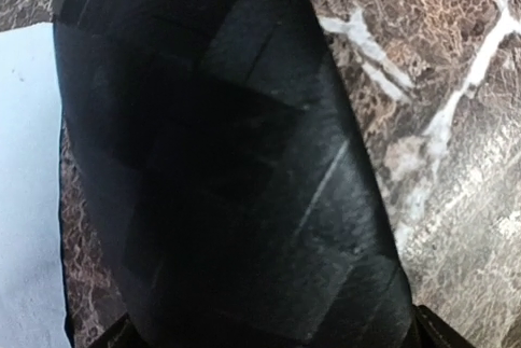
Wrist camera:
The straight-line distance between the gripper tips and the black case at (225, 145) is 6 centimetres.
